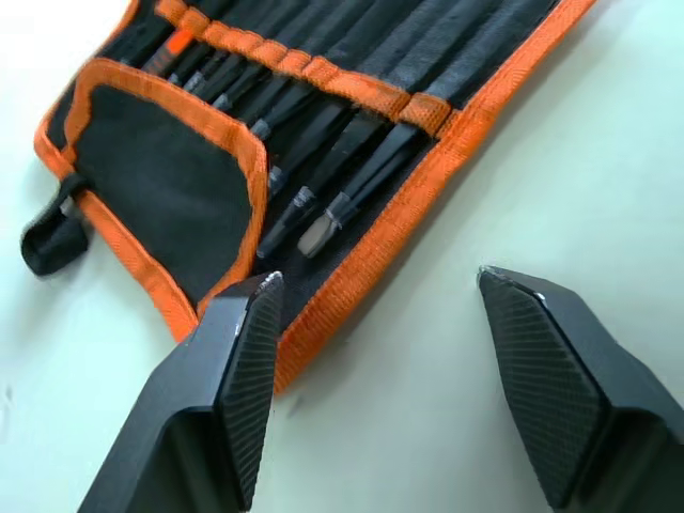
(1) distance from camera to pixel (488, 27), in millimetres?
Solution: 117
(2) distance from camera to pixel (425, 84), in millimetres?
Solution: 119
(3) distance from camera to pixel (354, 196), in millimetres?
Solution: 115
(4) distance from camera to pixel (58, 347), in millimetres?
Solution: 146
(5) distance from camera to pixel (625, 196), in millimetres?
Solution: 92
